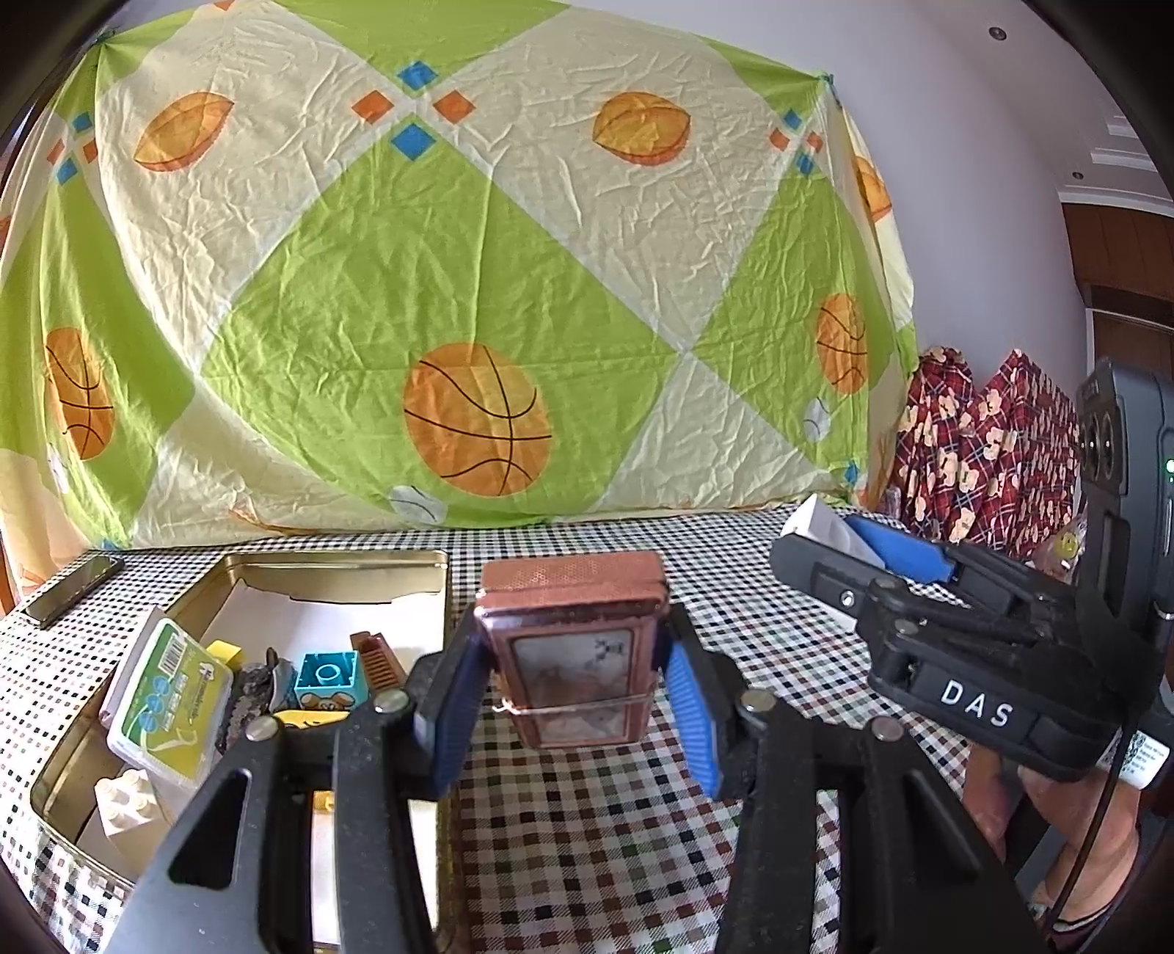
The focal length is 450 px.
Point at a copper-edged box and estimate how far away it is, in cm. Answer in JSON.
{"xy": [569, 627], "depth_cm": 9.1}
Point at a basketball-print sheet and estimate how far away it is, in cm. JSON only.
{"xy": [446, 263], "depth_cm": 38.5}
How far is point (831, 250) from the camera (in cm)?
53.0
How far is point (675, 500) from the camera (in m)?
0.557
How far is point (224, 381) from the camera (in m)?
0.347
